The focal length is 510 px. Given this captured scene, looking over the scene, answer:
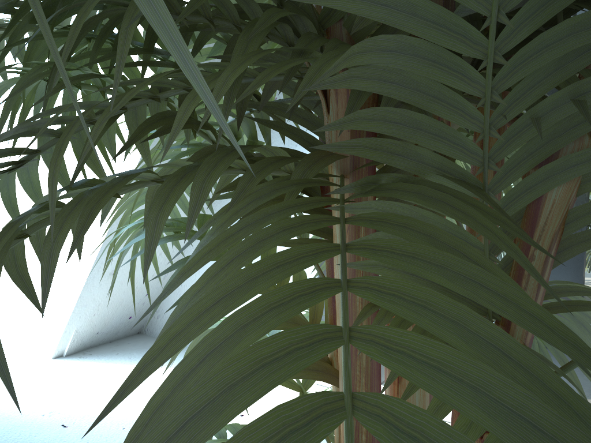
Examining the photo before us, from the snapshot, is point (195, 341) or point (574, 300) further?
point (195, 341)

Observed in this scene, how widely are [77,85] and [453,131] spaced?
26cm

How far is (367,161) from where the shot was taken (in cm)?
30

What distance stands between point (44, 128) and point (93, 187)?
0.19 ft

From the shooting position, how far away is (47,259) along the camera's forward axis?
9.8 inches

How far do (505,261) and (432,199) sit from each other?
0.08 m

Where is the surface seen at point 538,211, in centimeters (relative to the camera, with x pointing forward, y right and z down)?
(26, 12, -1)

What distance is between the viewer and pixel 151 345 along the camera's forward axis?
2.29m

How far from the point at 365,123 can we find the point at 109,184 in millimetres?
137

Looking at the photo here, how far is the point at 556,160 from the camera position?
0.24 meters

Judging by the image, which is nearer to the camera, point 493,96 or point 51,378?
point 493,96

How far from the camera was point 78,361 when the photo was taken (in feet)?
6.82

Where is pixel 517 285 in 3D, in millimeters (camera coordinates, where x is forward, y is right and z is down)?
(190, 82, 24)

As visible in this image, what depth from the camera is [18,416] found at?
5.28ft

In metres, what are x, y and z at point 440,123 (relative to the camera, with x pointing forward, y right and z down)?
(0.24, 0.07, -0.05)

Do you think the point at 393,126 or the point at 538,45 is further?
the point at 393,126

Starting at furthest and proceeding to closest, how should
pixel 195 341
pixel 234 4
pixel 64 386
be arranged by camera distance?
pixel 64 386
pixel 195 341
pixel 234 4

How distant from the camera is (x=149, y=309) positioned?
21 cm

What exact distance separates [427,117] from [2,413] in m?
1.83

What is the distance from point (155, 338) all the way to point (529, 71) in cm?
237

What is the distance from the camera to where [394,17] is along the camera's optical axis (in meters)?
0.20

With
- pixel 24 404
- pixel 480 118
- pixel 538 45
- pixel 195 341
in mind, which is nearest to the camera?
pixel 538 45

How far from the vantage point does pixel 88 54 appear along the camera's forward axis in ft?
1.17
